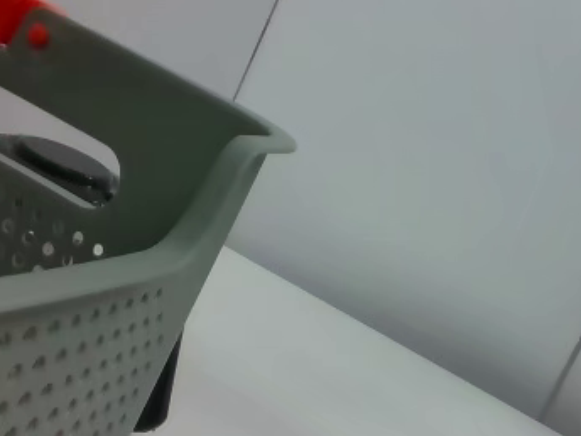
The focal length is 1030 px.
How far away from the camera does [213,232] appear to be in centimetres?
31.5

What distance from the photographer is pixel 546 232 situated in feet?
2.944

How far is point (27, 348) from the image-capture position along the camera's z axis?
24.7 centimetres

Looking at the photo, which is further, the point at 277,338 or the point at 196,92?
the point at 277,338

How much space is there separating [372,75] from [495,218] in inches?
6.80

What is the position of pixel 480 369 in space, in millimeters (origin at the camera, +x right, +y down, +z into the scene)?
(172, 137, 923)

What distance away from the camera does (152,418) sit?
0.491 meters

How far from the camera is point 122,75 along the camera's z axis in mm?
398

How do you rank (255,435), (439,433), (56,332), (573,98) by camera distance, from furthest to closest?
(573,98), (439,433), (255,435), (56,332)

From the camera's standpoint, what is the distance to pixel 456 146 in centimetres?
91.8

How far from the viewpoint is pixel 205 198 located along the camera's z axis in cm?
30.4

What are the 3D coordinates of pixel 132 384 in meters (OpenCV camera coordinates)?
(-0.050, 0.053, 0.332)

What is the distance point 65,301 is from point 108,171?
28.0cm

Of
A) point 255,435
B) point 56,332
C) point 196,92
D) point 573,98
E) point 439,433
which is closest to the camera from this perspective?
point 56,332

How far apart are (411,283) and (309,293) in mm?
100

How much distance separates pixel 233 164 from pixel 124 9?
0.612 m

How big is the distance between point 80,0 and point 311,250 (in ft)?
0.998

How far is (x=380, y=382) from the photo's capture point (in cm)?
77.7

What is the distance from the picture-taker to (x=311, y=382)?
2.339 feet

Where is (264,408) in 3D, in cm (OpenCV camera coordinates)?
(-1.6, 11.7, 63.4)

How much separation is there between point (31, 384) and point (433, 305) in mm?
704

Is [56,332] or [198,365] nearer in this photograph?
[56,332]

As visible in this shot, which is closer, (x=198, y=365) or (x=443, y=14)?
(x=198, y=365)
